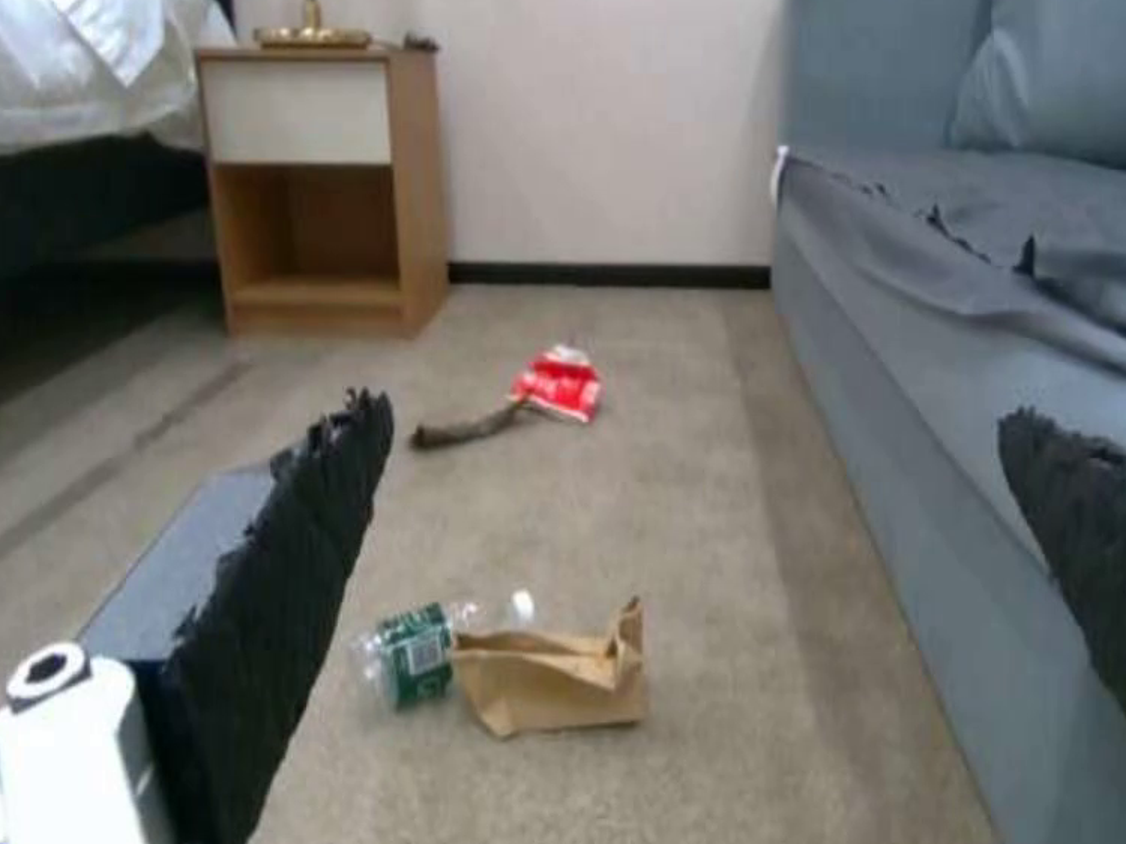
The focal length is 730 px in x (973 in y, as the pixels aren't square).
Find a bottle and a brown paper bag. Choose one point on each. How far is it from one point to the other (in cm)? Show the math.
Bottle: pixel (403, 657), depth ≈ 66.6 cm
Brown paper bag: pixel (523, 679), depth ≈ 65.8 cm
Difference across the image ≈ 11.2 cm
Depth difference = 66.6 - 65.8 = 0.8 cm
Straight-line distance = √(difference across the image² + depth difference²) = √(11.2² + 0.8²) = 11.2 cm
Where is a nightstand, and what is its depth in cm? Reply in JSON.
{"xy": [323, 138], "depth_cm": 143.5}
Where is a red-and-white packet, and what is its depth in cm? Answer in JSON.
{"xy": [557, 386], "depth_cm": 124.4}
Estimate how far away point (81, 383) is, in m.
1.328
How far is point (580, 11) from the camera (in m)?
1.732
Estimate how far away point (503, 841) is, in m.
0.574
